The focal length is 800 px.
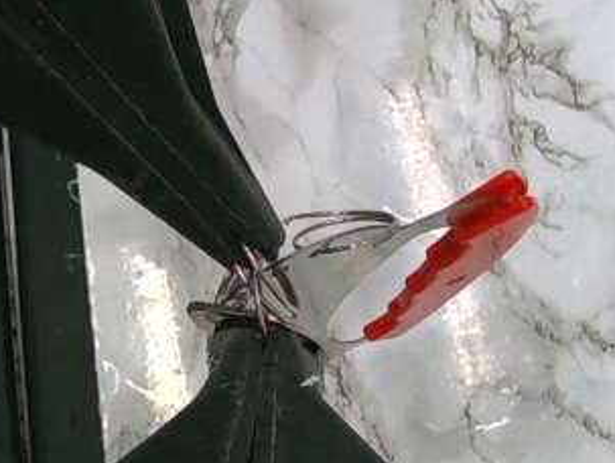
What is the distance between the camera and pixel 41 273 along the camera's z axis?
0.349 m

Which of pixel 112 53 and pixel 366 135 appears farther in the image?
pixel 366 135

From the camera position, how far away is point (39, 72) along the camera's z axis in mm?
103

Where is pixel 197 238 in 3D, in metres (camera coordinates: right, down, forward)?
(-0.019, 0.001, 0.135)

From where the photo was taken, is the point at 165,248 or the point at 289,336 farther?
the point at 165,248

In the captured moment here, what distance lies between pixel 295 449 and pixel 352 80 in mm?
284

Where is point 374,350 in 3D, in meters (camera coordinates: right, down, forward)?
(0.027, 0.048, 0.324)

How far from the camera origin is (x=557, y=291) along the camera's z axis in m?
0.323

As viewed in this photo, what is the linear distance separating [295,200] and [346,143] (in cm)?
3.4

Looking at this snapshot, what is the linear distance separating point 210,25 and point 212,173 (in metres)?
0.261

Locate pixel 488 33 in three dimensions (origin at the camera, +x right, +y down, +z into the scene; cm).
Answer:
(8.0, -8.8, 35.7)

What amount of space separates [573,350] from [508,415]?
0.037 meters

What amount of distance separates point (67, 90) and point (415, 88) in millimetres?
263

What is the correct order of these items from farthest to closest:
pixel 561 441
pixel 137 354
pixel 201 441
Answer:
pixel 137 354 > pixel 561 441 > pixel 201 441

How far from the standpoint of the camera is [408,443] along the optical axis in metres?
0.312

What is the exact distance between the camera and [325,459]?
0.086m

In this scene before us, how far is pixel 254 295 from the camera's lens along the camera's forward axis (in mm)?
146

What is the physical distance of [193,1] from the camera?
376 millimetres

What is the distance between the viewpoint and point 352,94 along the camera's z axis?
355 mm

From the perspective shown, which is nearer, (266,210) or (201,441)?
(201,441)

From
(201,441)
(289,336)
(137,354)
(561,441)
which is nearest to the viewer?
(201,441)

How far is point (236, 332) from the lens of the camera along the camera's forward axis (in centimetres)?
14.5

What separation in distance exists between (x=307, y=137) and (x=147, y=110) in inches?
9.47
